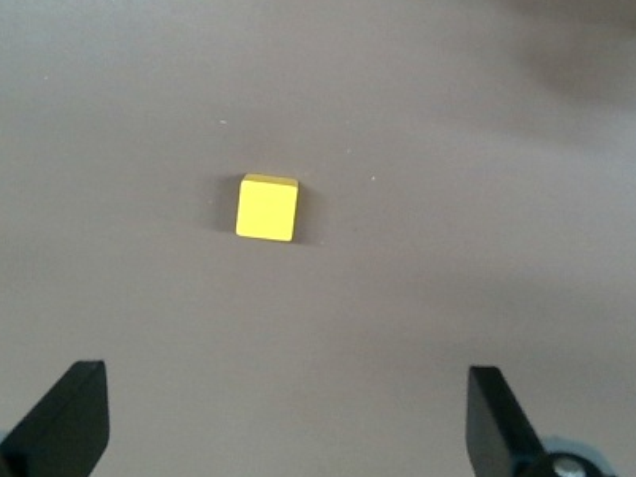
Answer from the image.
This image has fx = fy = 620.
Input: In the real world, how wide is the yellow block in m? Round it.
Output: 0.05m.
